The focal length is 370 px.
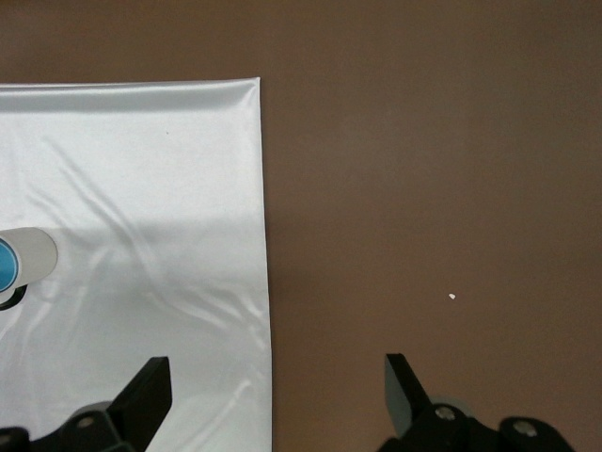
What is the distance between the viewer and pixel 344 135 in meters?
0.570

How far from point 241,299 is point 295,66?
0.381 m

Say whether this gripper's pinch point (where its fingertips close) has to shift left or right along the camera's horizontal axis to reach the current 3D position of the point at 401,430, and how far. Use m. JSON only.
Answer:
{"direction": "right", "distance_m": 0.045}

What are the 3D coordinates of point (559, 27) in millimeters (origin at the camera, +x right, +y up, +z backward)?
(386, 301, -545)

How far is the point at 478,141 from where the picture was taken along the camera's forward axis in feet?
1.862

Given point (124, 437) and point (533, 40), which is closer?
point (124, 437)

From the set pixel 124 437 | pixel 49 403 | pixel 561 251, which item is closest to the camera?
pixel 124 437

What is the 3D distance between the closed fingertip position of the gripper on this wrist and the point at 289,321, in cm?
45.4

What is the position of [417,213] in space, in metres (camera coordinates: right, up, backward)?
(0.182, 0.023, -0.582)

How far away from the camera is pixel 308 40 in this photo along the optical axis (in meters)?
0.553

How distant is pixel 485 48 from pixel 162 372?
622 millimetres

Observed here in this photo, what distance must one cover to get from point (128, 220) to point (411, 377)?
1.861 ft

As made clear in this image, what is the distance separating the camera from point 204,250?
1.947ft

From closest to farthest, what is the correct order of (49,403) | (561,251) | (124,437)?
(124,437)
(561,251)
(49,403)

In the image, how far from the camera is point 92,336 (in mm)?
613

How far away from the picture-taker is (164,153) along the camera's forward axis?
0.576m

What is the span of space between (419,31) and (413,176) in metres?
0.219

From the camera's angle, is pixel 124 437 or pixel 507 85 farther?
pixel 507 85

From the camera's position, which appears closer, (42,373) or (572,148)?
(572,148)

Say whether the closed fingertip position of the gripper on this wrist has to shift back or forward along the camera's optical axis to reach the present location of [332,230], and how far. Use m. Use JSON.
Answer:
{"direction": "forward", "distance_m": 0.424}

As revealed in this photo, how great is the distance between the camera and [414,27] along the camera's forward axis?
1.799ft

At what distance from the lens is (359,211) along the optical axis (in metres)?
0.583

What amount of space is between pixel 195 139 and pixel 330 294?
330mm

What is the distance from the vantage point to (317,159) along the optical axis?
1.886ft

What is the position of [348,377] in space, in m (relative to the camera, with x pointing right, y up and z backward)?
(0.077, -0.255, -0.618)

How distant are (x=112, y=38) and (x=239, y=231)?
1.167ft

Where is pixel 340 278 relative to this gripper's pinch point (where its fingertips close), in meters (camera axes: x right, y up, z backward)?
(0.072, -0.023, -0.433)
